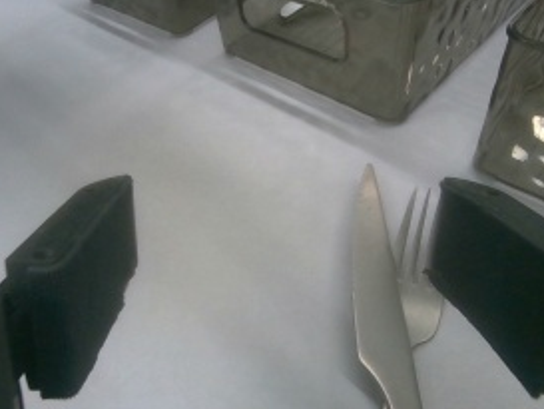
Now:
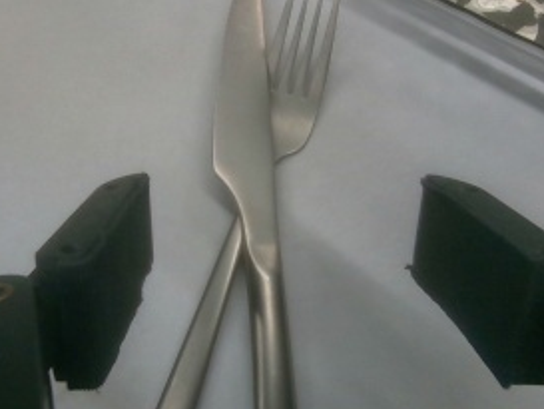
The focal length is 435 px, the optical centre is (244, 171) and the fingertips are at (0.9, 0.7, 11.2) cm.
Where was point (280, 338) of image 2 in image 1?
out of view
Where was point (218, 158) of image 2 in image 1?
[363, 347]
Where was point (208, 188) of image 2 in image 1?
[353, 378]
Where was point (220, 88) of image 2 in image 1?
[356, 279]
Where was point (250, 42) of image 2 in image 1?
[376, 237]
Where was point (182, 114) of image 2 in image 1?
[316, 299]
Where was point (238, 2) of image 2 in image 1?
[361, 202]
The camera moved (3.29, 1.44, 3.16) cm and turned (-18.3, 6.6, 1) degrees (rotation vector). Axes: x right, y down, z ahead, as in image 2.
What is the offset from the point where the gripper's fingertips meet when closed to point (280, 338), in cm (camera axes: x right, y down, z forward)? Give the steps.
Match in image 1: out of view, so can't triangulate
Depth ≈ 12.8 cm
Right of the camera = (x − centre x) × depth / focal length = (280 − 244) × 12.8 / 435 = 1.1 cm
Down from the camera = (y − centre y) × depth / focal length = (338 − 171) × 12.8 / 435 = 4.9 cm
Offset = (right, down, depth) − fingertips = (1.1, 4.9, 12.8) − (0.9, 0.7, 11.2) = (0.2, 4.2, 1.6) cm
If I closed now, would that point be between the fingertips? no
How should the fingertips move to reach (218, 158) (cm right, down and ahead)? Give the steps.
Match in image 1: (363, 347)
Lens distortion: small
Corrected for the turn = (363, 347) rotated by (18.3, -6.6, -1) degrees = (305, 196)
Shift in x = 305 − 218 = 87 px
Pixels from centre = 305 − 244 = 61 px
Depth = (focal length × move right − pixels from centre × move ahead) / shift = (435 × 3.29 − 61 × 3.16) / 87 = (1431.15 − 192.76) / 87 = 1238.39 / 87 = 14.2 cm
Right of the camera = (x − centre x) × depth / focal length = (218 − 244) × 14.2 / 435 = -0.8 cm
Down from the camera = (y − centre y) × depth / focal length = (158 − 171) × 14.2 / 435 = -0.4 cm
Offset = (right, down, depth) − fingertips = (-0.8, -0.4, 14.2) − (0.9, 0.7, 11.2) = (-1.7, -1.1, 3.0) cm
If I closed now, would that point be between the fingertips? no
